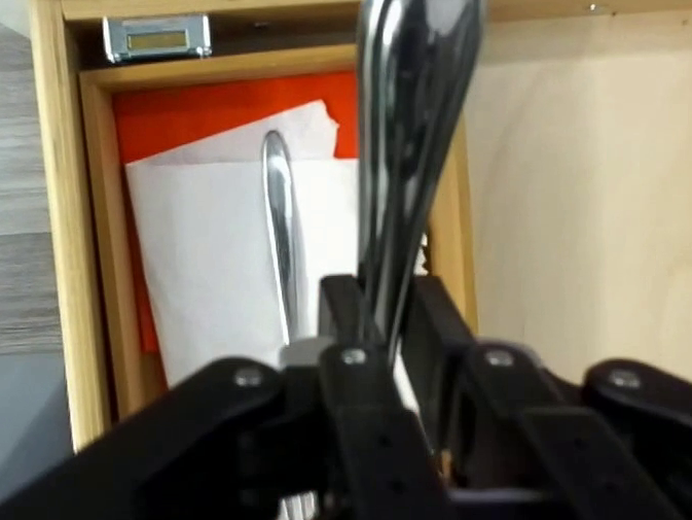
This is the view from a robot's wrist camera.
Q1. How much distance separates the camera from the spot at pixel (433, 355) in cm? Number only.
A1. 14.9

Q2. How much distance separates the camera from the spot at pixel (223, 80) in cm? Number only.
A2. 33.6

Q3. How much distance separates the camera from the spot at pixel (97, 101) in cm? Number only.
A3. 29.4

Q4. How much distance separates the camera from the spot at pixel (514, 323) in cm? Number only.
A4. 40.1

Q5. How much distance separates the camera from the spot at pixel (59, 390) in cm? Number only.
A5. 85.4

Q6. How much distance separates the camera from the spot at pixel (669, 310) in cm? Number only.
A6. 41.3

